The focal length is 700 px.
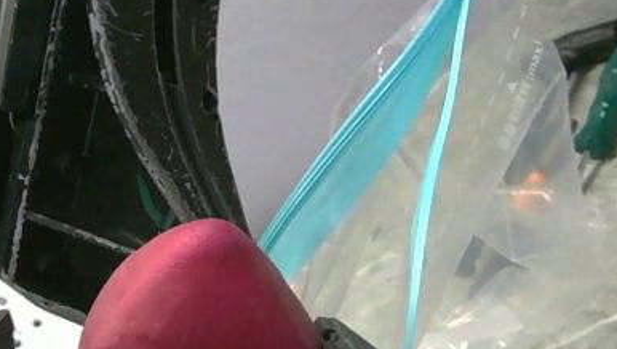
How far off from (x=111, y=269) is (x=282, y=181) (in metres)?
0.567

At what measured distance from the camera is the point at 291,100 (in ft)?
2.346

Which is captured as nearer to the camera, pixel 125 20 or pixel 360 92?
pixel 125 20

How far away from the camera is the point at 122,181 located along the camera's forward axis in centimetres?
18.2

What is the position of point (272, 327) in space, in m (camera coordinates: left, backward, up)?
(0.006, -0.121, -0.027)

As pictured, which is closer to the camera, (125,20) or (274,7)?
(125,20)

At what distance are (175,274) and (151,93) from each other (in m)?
0.074

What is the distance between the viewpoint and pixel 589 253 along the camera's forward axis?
0.408 meters

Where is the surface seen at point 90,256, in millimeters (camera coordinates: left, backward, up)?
(60, -184, -23)

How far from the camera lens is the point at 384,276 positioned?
0.530 metres

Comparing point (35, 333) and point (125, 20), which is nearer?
point (125, 20)

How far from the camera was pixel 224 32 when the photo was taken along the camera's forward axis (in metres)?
0.678

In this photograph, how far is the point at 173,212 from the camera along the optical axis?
0.176m

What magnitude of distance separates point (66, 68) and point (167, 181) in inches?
1.63

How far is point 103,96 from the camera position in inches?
7.22

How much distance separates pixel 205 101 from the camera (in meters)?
0.200

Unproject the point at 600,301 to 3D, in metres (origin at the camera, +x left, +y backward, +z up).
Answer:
(-0.148, -0.383, -0.067)

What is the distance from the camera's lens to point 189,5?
0.196 metres

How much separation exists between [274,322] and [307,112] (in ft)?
1.996

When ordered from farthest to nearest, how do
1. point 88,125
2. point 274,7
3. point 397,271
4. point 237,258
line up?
point 274,7 > point 397,271 > point 88,125 > point 237,258

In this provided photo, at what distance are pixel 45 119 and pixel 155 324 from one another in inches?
3.36

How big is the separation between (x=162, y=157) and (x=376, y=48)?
561 mm

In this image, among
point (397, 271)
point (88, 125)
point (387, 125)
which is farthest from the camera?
point (397, 271)
